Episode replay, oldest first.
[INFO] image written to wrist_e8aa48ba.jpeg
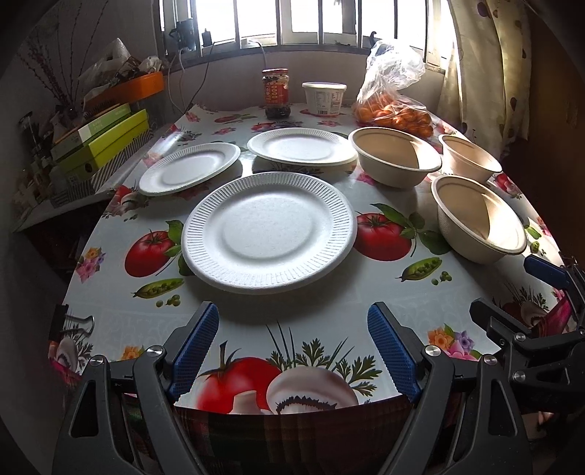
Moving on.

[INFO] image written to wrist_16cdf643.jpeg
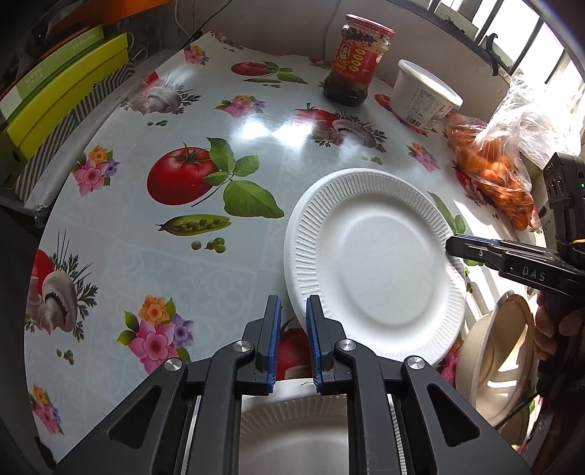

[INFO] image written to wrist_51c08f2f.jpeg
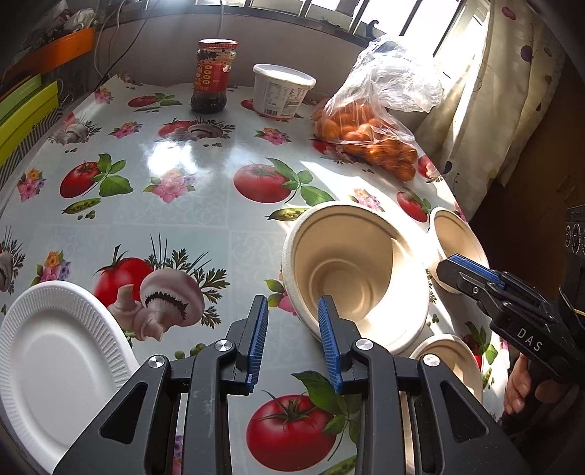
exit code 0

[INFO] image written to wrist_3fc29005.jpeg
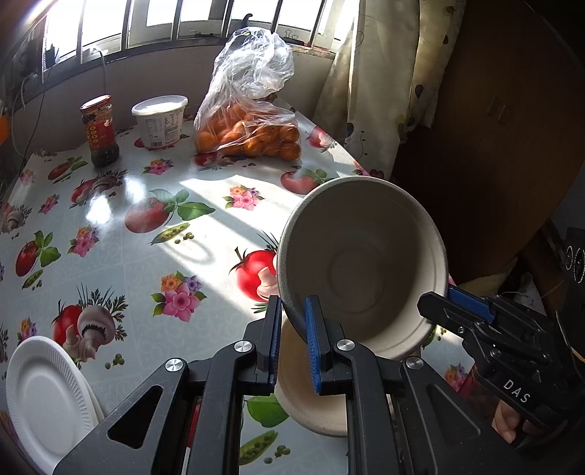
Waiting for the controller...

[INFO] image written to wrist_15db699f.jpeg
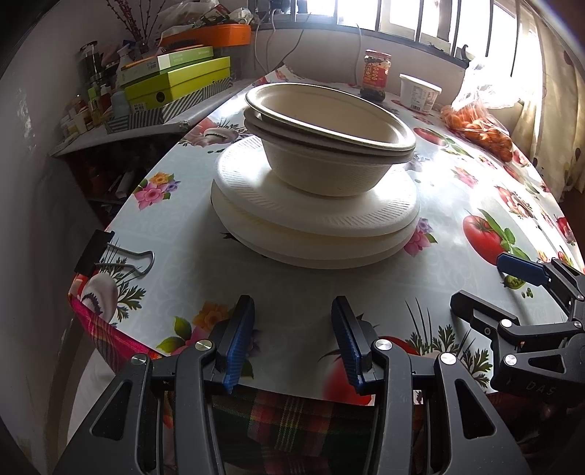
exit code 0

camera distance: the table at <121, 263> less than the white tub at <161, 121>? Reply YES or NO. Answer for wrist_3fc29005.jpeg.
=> YES
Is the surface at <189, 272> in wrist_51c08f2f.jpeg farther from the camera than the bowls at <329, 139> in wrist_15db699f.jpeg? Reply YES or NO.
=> YES
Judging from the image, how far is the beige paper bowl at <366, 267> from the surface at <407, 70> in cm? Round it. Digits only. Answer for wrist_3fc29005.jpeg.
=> 55
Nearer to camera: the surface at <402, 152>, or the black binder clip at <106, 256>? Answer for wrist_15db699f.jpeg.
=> surface at <402, 152>
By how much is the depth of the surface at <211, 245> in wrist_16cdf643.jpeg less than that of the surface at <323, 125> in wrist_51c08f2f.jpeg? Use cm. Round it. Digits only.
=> 18
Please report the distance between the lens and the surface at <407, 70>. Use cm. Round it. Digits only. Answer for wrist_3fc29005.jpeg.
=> 38
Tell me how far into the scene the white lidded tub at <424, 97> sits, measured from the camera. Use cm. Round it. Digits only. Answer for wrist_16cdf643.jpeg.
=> 23
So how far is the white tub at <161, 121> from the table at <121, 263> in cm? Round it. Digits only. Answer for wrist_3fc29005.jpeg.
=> 28
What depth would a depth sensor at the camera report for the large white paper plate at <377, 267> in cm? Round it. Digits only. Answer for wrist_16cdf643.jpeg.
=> 16
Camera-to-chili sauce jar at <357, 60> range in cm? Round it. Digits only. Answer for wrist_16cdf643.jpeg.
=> 20
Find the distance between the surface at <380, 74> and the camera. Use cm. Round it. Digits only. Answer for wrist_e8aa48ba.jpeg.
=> 40
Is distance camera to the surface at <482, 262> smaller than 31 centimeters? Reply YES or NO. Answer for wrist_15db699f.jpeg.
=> YES
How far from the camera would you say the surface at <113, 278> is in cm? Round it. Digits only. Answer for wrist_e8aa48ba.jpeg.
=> 19
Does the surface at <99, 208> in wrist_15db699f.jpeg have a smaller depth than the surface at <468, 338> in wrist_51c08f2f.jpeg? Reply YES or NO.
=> NO
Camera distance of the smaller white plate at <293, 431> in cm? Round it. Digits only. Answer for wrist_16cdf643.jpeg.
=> 11
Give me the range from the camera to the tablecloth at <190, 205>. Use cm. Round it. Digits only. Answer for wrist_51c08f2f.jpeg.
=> 21
